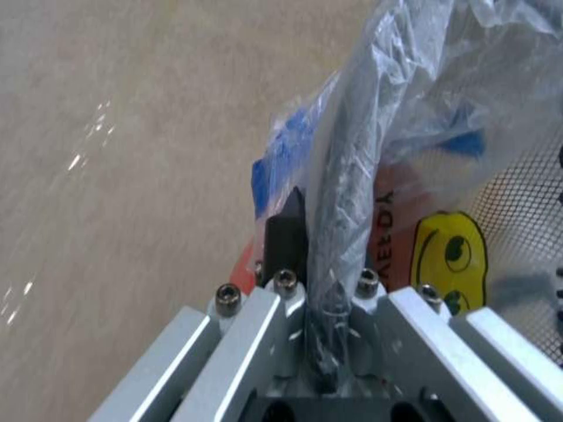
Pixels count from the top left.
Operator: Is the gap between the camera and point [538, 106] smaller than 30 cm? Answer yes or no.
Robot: Yes.
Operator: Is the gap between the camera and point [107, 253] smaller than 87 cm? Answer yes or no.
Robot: Yes.
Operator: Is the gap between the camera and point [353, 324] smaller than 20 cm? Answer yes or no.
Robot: Yes.
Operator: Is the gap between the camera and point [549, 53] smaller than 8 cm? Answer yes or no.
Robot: No.
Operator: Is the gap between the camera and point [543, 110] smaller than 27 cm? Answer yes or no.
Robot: Yes.
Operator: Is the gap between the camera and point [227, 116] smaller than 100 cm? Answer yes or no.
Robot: Yes.
